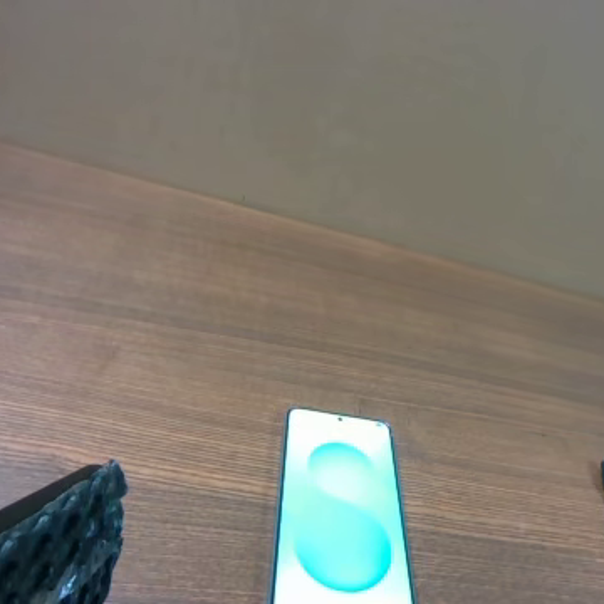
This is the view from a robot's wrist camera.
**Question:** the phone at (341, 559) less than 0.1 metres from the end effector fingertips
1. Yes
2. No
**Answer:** 2.

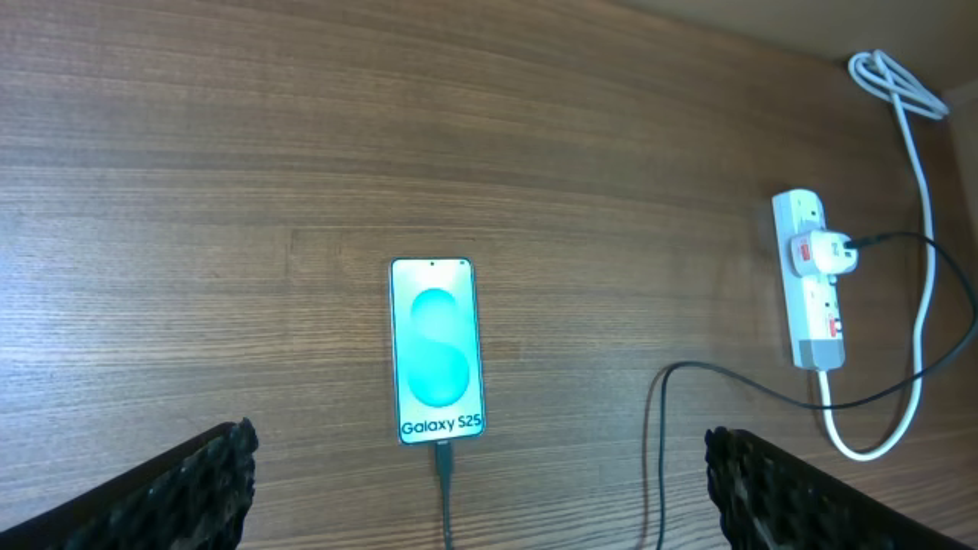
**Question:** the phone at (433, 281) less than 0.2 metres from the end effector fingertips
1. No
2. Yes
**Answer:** 1.

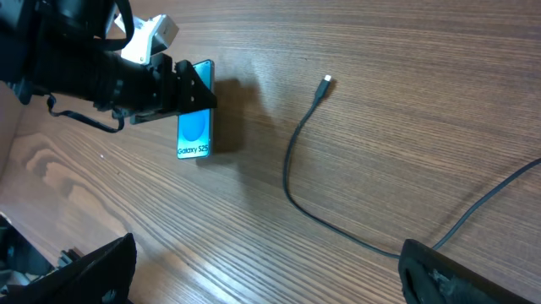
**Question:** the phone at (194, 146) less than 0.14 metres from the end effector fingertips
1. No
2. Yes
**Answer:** 1.

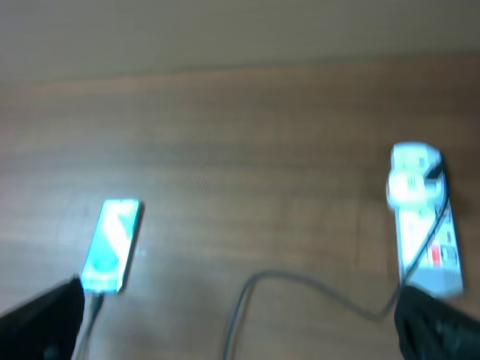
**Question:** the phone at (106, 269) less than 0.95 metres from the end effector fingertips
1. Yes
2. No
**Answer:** 1.

